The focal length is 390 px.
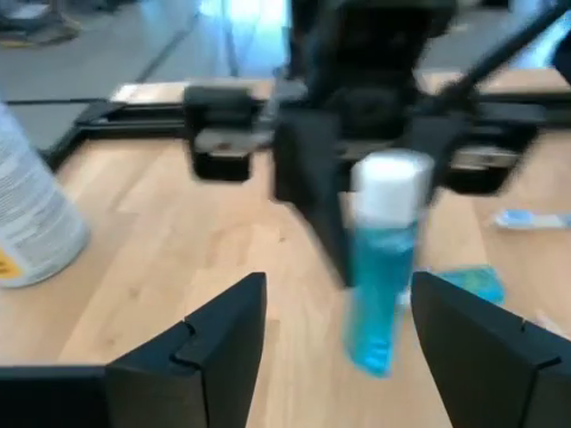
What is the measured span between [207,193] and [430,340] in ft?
1.32

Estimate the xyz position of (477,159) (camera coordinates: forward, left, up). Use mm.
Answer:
(206, -105, 30)

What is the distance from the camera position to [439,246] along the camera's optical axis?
1.208 feet

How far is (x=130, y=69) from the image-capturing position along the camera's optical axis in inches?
116.17

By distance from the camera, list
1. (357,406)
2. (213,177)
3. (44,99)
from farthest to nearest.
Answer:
1. (44,99)
2. (357,406)
3. (213,177)

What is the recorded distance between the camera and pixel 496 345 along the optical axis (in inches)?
2.58

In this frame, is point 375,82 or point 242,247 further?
point 242,247

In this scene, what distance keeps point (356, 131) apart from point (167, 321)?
0.811 ft

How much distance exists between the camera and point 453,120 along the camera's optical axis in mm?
188

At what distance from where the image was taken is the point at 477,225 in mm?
380

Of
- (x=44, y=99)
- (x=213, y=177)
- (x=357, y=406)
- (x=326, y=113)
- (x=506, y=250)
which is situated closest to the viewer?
(x=326, y=113)

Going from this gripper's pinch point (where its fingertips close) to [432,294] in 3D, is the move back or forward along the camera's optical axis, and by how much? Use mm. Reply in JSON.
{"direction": "back", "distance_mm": 19}

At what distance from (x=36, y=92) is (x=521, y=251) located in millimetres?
3321

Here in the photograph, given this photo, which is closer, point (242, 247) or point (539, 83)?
point (242, 247)

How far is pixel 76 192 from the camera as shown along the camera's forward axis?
503 millimetres

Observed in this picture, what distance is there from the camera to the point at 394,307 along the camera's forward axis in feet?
0.50

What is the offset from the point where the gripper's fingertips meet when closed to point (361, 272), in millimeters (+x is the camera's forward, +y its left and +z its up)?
(42, -15, -3)

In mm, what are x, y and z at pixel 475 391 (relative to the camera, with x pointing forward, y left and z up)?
(73, -37, -35)

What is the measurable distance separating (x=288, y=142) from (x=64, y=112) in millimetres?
2861

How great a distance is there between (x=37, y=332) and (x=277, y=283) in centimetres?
22.3

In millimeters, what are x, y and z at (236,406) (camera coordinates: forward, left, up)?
(78, 10, -39)

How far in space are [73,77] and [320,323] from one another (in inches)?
129.44

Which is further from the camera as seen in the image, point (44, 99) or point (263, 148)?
point (44, 99)

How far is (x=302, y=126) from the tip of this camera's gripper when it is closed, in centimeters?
9.8

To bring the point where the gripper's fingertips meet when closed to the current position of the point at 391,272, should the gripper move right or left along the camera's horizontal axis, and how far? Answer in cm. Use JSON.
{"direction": "right", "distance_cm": 2.6}

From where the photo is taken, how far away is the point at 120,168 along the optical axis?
53.2 centimetres

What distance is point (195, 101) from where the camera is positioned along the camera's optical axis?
0.19 metres
